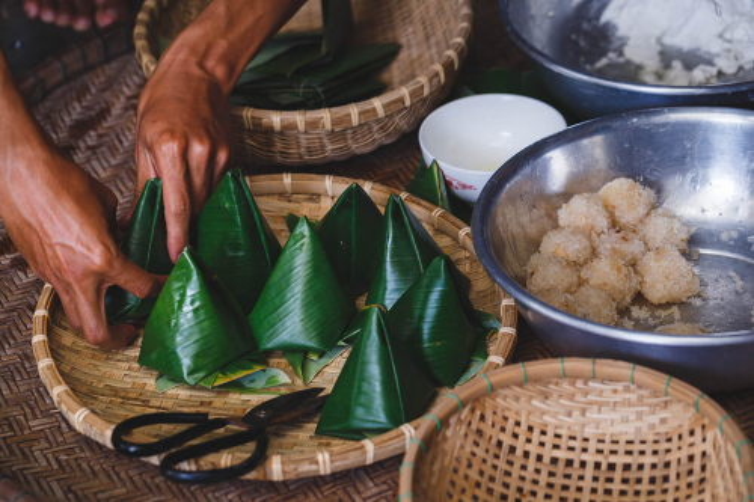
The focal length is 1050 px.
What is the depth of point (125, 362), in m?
0.862
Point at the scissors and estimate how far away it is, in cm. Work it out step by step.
Position in the image: (219, 443)
Edges: (118, 451), (323, 403)
Apparent size = sqrt((323 - 118)**2 + (451 - 403)**2) = 211 px
True size ~ 15.2 cm
Depth = focal length * true size / apparent size = 1050 * 15.2 / 211 = 75.6 cm
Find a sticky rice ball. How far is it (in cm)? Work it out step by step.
Position in the image: (667, 276)
Edges: (640, 260), (694, 294)
Apparent size = sqrt((694 - 640)**2 + (294 - 260)**2) = 64 px
True size ~ 5.2 cm
Depth = focal length * true size / apparent size = 1050 * 5.2 / 64 = 85.3 cm
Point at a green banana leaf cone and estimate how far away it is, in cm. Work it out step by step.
Position in the image: (142, 254)
Edges: (124, 321), (159, 180)
Apparent size = sqrt((159 - 124)**2 + (321 - 180)**2) = 145 px
True size ~ 12.2 cm
Depth = focal length * true size / apparent size = 1050 * 12.2 / 145 = 88.3 cm
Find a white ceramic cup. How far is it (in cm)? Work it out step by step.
Position in the image: (483, 136)
Edges: (424, 160), (552, 107)
Apparent size = sqrt((552 - 424)**2 + (160 - 107)**2) = 139 px
True size ~ 14.1 cm
Depth = focal length * true size / apparent size = 1050 * 14.1 / 139 = 106.5 cm
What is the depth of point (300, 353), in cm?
85.0
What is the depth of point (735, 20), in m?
1.050
